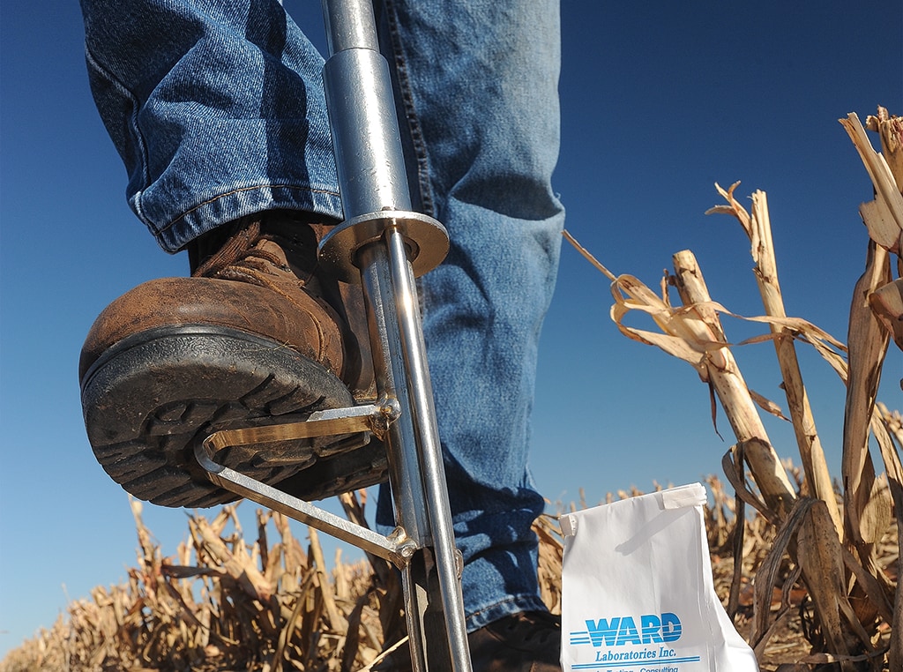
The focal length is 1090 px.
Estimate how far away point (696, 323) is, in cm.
79.5
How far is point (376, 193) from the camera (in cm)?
58.7
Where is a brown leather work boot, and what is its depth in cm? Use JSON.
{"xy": [228, 369], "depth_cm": 56.7}
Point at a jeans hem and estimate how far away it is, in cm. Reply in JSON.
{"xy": [238, 210], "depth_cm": 65.4}
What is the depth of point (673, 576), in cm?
58.2
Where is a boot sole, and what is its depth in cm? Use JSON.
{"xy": [205, 401], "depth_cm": 58.2}
